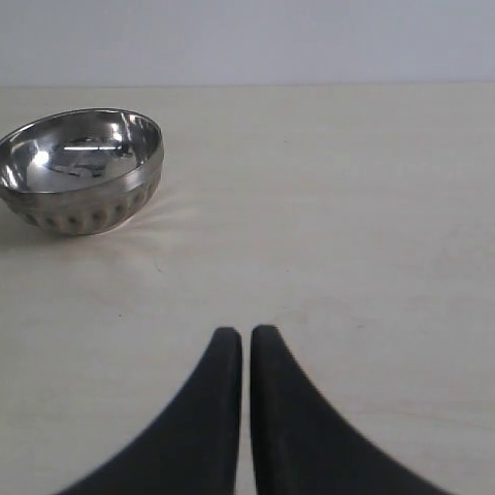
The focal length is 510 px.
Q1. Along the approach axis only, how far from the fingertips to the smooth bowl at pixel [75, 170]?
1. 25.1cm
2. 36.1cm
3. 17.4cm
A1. 2.

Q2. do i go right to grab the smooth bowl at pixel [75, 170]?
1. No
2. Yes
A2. 1.

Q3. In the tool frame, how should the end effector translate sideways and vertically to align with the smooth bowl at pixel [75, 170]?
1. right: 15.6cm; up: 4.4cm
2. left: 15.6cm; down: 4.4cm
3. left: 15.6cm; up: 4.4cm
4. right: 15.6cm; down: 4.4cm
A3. 2.

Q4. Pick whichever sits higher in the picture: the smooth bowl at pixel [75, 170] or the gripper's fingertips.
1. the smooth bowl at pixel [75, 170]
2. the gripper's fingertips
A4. 1.

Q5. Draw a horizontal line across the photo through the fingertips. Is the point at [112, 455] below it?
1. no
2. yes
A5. 2.

